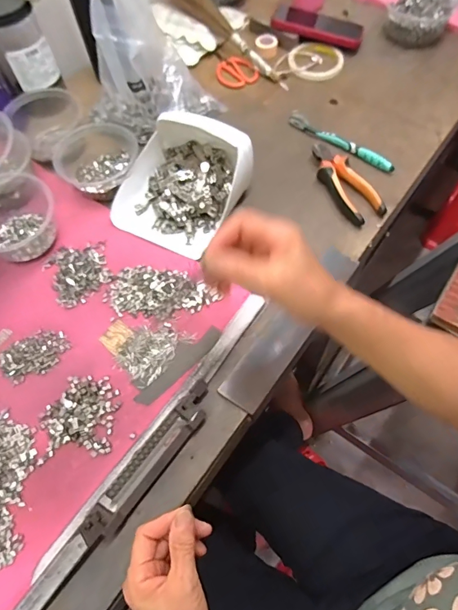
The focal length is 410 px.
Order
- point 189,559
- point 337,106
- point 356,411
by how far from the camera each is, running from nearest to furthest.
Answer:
point 189,559, point 337,106, point 356,411

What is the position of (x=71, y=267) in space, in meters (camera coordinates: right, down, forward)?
(-0.200, -0.047, 0.537)

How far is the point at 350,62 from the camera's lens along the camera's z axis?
755mm

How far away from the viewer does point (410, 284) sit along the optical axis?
3.162ft

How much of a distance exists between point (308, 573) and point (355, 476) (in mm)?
550

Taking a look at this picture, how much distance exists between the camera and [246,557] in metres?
0.567

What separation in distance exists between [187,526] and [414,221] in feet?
4.340

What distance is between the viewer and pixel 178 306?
50.9 cm

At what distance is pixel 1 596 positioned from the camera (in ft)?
1.212

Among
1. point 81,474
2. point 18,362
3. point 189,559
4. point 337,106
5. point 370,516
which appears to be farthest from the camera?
point 337,106

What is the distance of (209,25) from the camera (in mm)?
756

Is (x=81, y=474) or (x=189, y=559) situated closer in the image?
(x=189, y=559)

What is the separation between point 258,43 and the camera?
0.760 metres

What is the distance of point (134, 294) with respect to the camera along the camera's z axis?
0.519 metres

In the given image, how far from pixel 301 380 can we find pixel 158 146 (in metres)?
0.665

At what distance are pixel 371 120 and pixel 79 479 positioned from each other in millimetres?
660

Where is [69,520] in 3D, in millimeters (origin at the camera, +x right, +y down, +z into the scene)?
(-158, 215, 405)

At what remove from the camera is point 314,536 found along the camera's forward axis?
0.547 metres

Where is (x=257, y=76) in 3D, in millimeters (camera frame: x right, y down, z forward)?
(51, -398, 737)

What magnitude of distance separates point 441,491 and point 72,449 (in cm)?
81.4

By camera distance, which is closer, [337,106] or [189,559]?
[189,559]

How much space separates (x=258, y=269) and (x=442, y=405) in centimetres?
22.1

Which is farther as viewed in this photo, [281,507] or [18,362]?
[281,507]
